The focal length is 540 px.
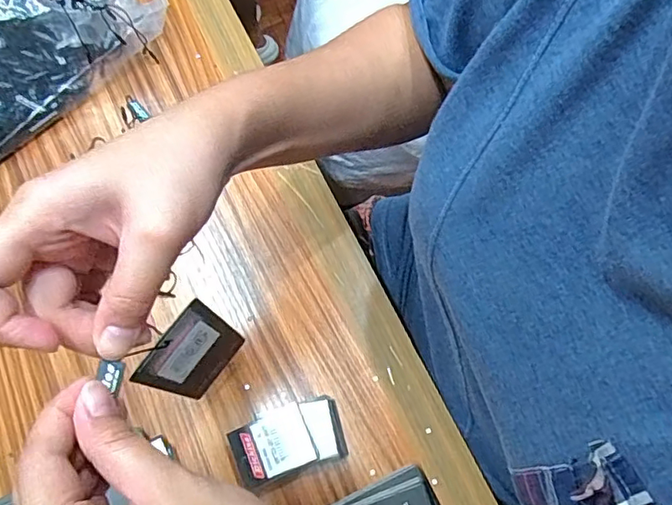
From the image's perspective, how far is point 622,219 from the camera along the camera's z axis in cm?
18.7

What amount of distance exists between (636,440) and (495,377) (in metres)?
0.070

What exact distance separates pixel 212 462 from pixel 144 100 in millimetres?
314

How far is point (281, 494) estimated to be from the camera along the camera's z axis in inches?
14.06

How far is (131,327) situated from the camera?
8.46 inches

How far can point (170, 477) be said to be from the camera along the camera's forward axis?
18.5 cm

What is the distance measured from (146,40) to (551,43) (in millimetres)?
376

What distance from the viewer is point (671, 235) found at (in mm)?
176

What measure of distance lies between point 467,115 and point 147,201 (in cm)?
14.5

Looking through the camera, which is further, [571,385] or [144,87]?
[144,87]

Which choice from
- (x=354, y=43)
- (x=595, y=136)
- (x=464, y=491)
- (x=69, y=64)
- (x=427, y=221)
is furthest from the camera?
(x=69, y=64)

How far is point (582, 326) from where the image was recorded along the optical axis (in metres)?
0.214

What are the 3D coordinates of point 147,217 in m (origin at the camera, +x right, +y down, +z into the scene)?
(-0.071, -0.013, 0.204)

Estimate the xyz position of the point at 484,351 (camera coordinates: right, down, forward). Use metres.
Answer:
(0.070, 0.047, 0.255)

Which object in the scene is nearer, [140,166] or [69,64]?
[140,166]

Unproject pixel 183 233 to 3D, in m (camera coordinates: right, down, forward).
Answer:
(-0.060, -0.007, 0.213)

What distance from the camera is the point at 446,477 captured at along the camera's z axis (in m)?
0.359

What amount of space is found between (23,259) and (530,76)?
0.669 ft

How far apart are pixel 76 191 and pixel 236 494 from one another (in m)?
0.124

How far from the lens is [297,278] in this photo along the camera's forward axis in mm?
408

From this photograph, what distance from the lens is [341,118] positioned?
0.997 ft

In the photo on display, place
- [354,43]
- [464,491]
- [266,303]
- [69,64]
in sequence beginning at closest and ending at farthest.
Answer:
[354,43]
[464,491]
[266,303]
[69,64]

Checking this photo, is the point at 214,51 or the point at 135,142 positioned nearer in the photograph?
the point at 135,142
